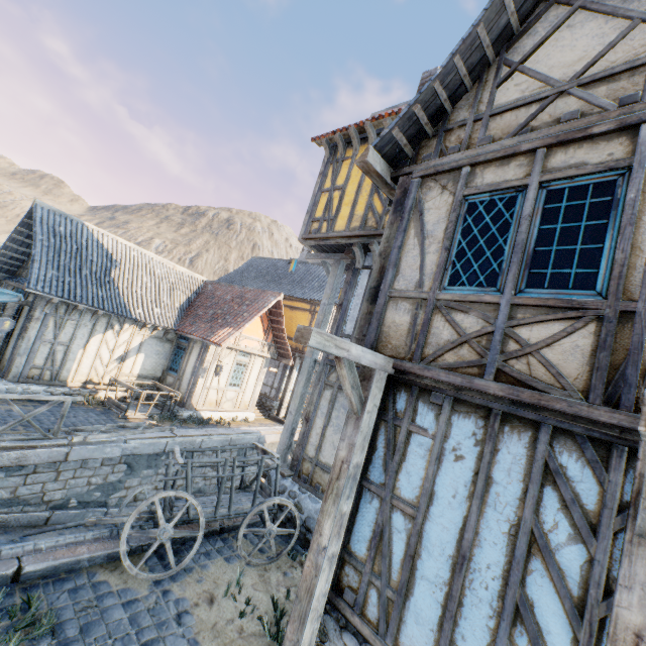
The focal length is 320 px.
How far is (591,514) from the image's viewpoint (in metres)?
2.73

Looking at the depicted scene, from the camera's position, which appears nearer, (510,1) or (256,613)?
(510,1)

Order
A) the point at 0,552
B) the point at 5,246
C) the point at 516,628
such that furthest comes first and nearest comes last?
1. the point at 5,246
2. the point at 0,552
3. the point at 516,628

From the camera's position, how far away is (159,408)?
13.1m

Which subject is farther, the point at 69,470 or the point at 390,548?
the point at 69,470

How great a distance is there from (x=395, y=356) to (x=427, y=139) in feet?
11.4

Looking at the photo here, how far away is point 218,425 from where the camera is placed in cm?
1391

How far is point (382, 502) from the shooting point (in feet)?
13.0

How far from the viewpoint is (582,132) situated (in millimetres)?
3432

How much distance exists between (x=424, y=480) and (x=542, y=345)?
195 cm

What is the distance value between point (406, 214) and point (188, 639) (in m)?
6.39

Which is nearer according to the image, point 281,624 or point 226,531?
point 281,624

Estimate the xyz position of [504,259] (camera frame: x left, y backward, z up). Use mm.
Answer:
(-2052, -3658, 714)

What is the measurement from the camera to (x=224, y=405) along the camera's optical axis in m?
15.0

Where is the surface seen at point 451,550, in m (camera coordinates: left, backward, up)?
(-1.33, -3.35, -2.36)

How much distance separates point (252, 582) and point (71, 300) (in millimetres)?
10458

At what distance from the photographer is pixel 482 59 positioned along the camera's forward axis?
14.9 feet

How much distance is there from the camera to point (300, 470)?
25.0ft

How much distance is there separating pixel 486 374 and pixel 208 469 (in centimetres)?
1185

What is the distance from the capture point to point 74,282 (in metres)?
11.3

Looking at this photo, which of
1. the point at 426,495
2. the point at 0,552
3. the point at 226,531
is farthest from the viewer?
the point at 226,531

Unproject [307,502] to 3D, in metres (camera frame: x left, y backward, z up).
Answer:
(0.34, -7.03, -3.90)

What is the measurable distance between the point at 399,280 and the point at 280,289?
15485 millimetres
